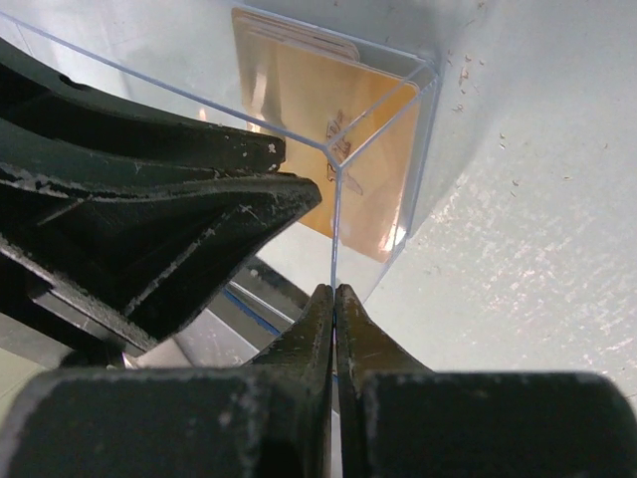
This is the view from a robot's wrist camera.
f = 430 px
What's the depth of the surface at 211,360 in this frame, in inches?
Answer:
The surface at 211,360 sits about 21.9 inches away.
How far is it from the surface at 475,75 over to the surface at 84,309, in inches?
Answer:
About 5.4 inches apart.
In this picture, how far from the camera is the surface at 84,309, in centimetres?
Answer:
Roughly 12.4 centimetres from the viewpoint.
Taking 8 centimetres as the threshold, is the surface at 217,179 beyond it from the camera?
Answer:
yes
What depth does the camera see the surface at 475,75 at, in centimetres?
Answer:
Roughly 13.3 centimetres.
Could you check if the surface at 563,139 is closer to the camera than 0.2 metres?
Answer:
yes
